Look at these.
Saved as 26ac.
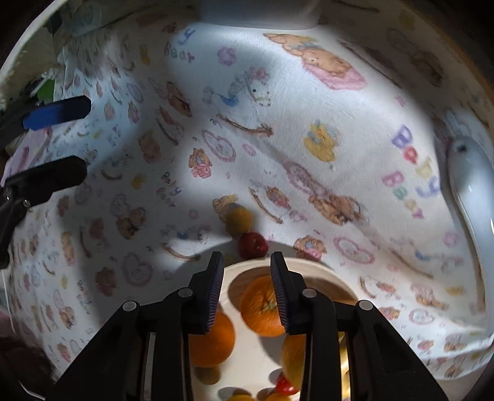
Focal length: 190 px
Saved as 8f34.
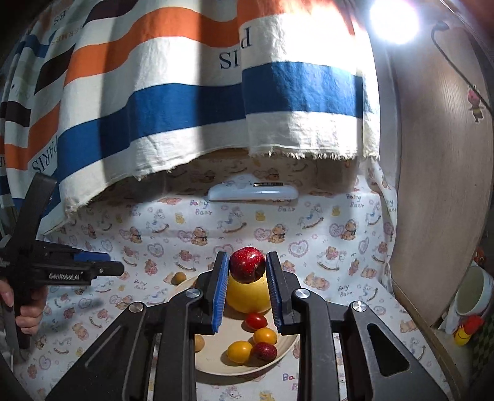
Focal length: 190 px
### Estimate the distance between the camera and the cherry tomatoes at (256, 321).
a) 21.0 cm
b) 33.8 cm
a

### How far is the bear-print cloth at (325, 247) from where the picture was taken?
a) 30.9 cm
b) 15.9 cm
a

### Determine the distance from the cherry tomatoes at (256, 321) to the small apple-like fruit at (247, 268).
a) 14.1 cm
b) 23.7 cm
a

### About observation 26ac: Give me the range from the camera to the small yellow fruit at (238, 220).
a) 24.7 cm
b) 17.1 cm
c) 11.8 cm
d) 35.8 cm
b

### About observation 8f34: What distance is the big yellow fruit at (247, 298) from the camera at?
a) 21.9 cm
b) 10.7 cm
a

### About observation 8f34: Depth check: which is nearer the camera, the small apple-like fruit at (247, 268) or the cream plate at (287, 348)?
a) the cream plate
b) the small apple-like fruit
b

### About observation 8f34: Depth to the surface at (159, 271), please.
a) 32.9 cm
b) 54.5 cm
a

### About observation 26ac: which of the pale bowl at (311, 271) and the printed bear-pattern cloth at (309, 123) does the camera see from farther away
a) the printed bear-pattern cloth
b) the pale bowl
b

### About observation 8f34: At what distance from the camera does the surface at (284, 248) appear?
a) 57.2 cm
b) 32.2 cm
b

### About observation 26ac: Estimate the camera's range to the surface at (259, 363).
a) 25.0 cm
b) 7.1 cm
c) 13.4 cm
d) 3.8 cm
c

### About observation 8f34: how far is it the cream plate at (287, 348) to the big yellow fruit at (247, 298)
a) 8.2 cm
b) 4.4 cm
a

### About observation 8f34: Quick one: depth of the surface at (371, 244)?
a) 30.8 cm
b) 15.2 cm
a

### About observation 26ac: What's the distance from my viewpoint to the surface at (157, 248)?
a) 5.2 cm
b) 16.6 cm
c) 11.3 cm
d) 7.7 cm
b

